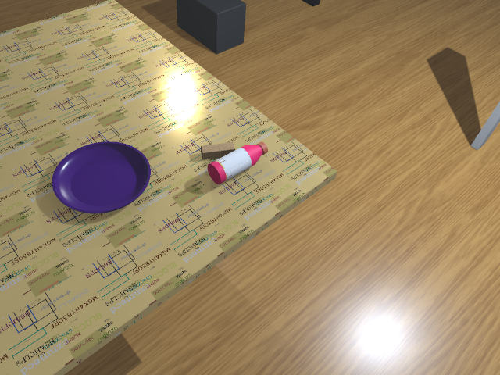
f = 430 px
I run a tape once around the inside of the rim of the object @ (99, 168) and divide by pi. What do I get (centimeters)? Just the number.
19.9
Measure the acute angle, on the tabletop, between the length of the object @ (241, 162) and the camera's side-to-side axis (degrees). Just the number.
40
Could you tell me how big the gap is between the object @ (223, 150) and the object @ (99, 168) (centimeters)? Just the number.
12.6
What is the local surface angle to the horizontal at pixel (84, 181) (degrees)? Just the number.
0
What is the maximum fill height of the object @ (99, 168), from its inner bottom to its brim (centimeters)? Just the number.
2.1
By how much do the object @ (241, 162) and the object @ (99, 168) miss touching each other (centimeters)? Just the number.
12.7
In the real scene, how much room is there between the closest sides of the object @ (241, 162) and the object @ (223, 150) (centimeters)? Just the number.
1.2
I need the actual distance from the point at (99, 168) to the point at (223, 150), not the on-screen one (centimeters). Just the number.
28.7
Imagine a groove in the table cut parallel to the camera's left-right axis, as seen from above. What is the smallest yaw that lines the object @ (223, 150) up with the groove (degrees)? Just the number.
14
